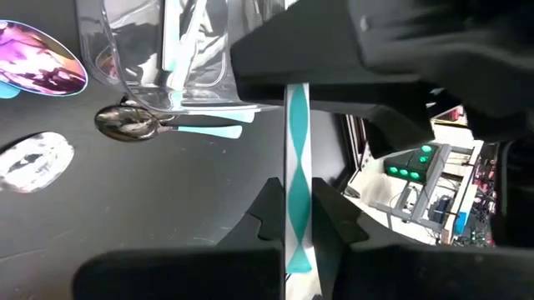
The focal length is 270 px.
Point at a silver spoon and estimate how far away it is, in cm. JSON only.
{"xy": [36, 161], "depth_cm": 21.5}
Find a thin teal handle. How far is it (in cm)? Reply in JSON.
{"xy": [227, 132], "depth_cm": 35.9}
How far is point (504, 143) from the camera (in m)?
0.106
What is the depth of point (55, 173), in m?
0.228
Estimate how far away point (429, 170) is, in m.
3.135
